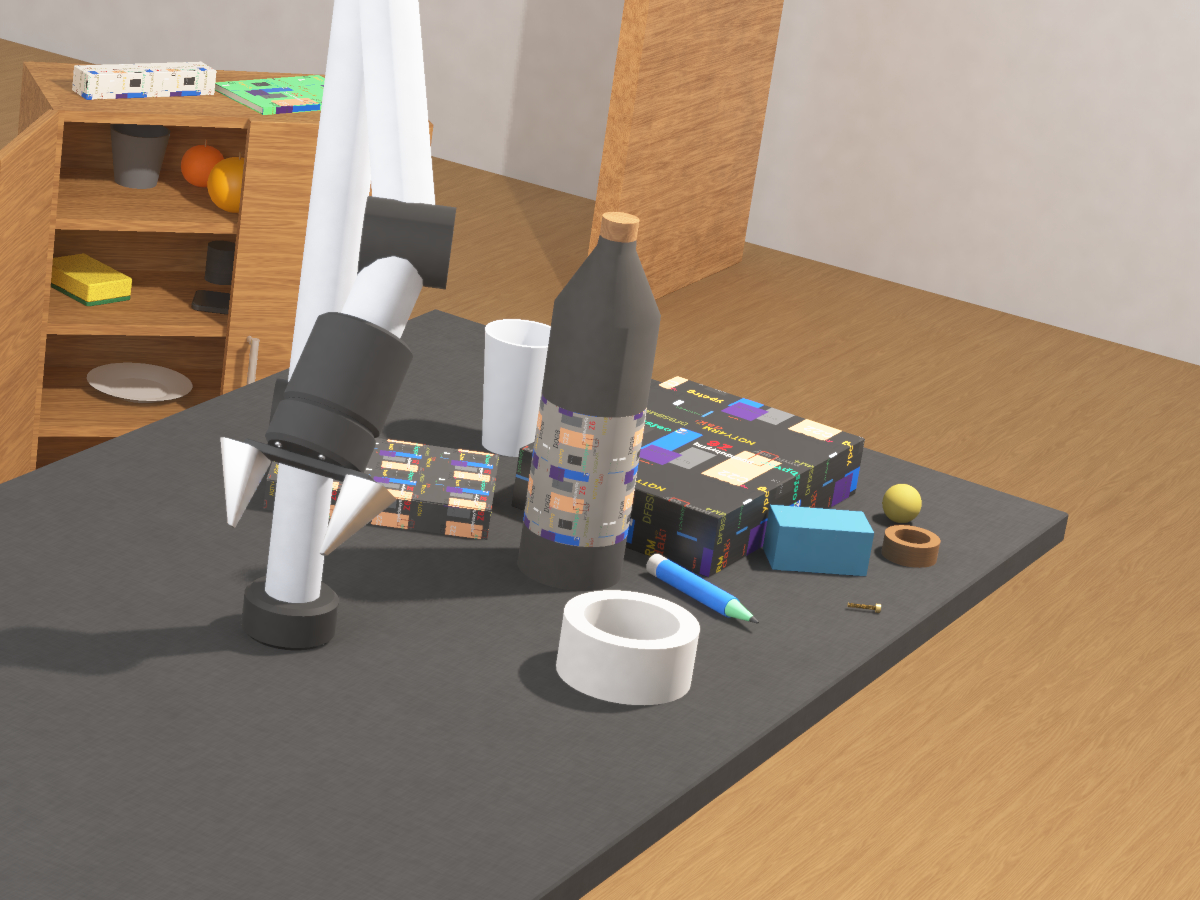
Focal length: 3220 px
Operator: dist the ball seen at (901, 503) to the block seen at (818, 540)?
1: 0.15 meters
2: 0.29 meters
Robot: 1
Operator: dist the box seen at (722, 474) to point (822, 461)?
1: 0.18 meters
2: 0.42 meters
3: 0.11 meters
4: 0.27 meters
Robot: 3
Operator: dist the marker seen at (697, 588) to point (266, 601)?
1: 0.39 meters
2: 0.55 meters
Robot: 1
Operator: dist point (768, 765) to point (505, 57)?
1: 2.73 meters
2: 1.60 meters
Robot: 1
Operator: dist point (690, 661) to point (606, 448)?
1: 0.11 meters
2: 0.22 meters
Robot: 2
Operator: What's the distance from my viewpoint to the block seen at (818, 540)?
1: 2.76 meters
2: 1.68 meters
Robot: 1
